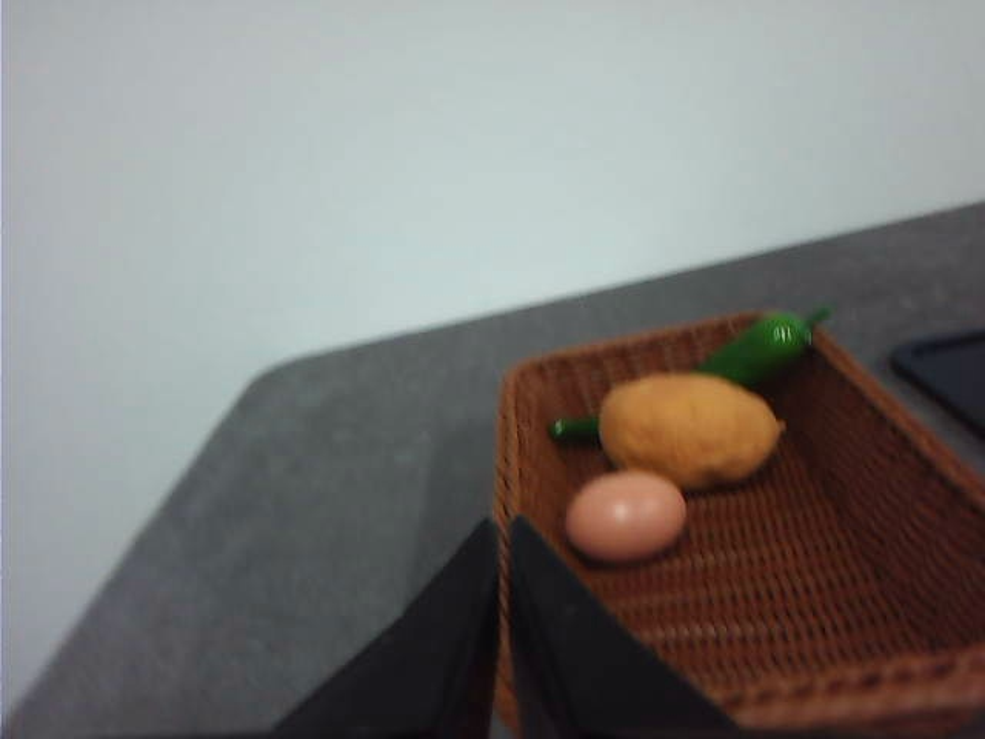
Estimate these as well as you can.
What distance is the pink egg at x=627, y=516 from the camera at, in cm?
33.1 cm
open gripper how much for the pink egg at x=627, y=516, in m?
0.058 m
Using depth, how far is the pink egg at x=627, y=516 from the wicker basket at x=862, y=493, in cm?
11.2 cm
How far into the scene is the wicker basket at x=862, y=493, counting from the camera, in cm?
33.3 cm
